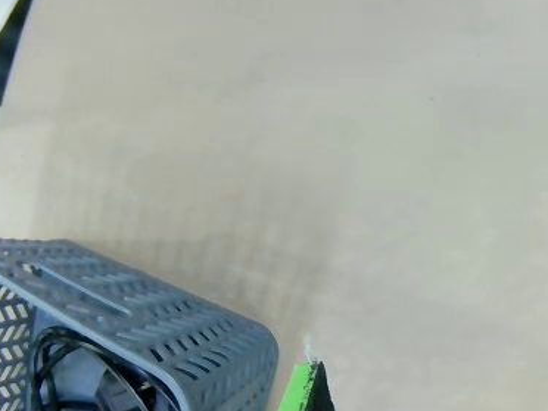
1. How far away does the surface at (268,173) sit from the point where this was shot (centimetres)? Roughly is fine.
33 centimetres
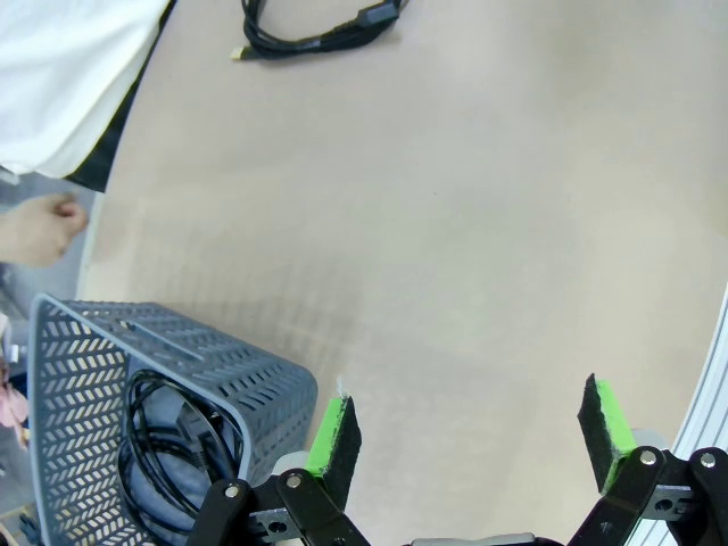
2. How far away does the surface at (476,357) sit from the point where this was shot (centimetres)? Roughly is fine.
29 centimetres
